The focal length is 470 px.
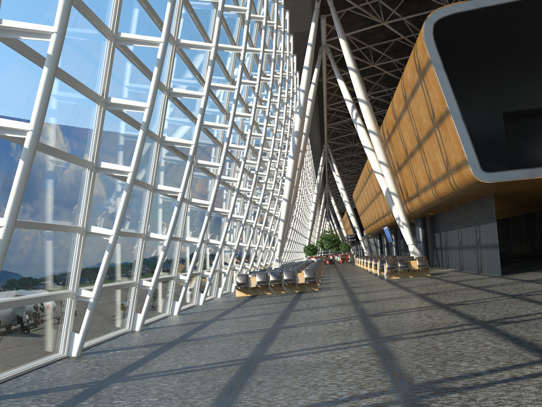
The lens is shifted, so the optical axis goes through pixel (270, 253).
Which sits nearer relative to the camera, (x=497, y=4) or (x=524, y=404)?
(x=524, y=404)

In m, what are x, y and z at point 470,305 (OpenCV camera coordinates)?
(4.31, 1.10, 10.06)

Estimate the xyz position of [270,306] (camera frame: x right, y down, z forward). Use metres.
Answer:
(-0.01, 1.52, 13.68)

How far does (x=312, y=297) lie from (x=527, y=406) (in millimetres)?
11606

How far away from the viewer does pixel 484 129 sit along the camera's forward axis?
63.8ft

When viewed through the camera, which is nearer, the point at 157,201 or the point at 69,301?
the point at 69,301

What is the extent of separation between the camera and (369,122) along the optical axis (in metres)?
24.0

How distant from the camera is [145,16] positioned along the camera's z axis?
30.1 feet

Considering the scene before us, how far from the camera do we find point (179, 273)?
1393cm

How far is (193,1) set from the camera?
37.8ft

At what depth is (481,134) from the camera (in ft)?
63.9

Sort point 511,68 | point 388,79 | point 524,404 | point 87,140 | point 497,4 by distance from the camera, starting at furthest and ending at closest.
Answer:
point 388,79 → point 511,68 → point 497,4 → point 87,140 → point 524,404

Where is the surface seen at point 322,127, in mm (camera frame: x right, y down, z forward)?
(5417, -13236, 48986)

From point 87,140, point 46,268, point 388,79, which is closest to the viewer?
point 46,268

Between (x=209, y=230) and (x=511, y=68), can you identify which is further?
(x=511, y=68)

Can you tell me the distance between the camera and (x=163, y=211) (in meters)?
11.8

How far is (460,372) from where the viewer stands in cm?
500

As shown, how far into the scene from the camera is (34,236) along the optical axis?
6.84m

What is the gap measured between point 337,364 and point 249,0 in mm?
11310

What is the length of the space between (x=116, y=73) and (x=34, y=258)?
3700 millimetres

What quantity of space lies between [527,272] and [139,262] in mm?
14683

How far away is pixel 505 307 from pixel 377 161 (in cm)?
1913

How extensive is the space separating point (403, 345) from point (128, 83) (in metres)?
6.88
